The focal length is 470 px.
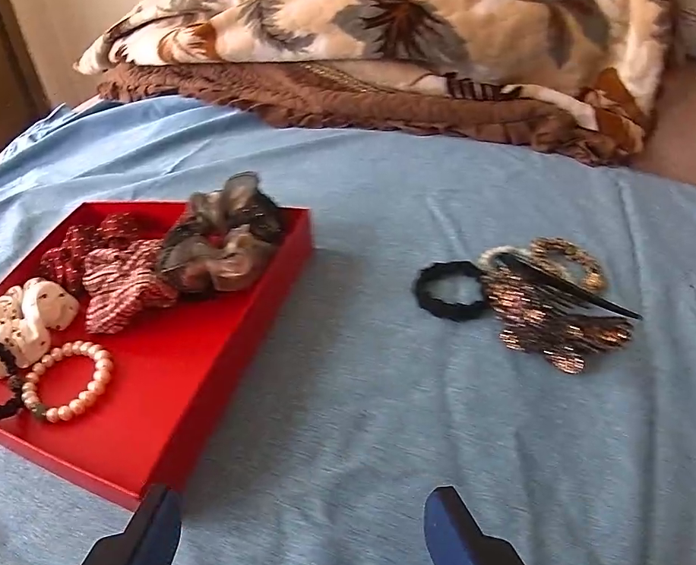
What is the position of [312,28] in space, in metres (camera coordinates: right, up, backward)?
(-0.032, 0.297, -0.481)

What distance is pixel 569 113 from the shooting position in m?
0.47

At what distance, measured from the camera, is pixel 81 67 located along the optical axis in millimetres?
804

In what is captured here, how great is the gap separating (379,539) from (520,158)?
1.373ft

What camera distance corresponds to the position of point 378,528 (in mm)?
194

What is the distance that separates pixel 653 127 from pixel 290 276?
472 millimetres

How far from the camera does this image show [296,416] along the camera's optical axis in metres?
0.25

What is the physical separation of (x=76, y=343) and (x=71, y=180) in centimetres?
31.6

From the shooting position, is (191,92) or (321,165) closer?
(321,165)

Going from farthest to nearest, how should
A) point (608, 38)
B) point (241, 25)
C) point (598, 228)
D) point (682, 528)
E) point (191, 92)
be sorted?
point (191, 92), point (241, 25), point (608, 38), point (598, 228), point (682, 528)

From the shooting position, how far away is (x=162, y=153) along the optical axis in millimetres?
537

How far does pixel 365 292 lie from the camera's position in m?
0.32

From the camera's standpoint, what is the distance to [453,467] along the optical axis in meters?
0.22

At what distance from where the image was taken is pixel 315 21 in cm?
47.5

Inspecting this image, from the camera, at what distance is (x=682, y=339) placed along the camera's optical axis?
0.27 meters

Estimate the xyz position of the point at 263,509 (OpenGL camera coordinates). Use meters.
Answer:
(-0.040, -0.109, -0.204)

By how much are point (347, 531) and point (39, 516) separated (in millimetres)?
174

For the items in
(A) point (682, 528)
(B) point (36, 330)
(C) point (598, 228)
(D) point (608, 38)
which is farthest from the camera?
(D) point (608, 38)

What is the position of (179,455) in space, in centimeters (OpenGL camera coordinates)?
(-8.3, -8.3, -20.7)

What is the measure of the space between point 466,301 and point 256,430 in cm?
16.4

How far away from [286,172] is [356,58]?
0.543 feet

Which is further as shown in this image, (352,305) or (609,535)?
(352,305)

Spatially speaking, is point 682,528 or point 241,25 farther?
point 241,25
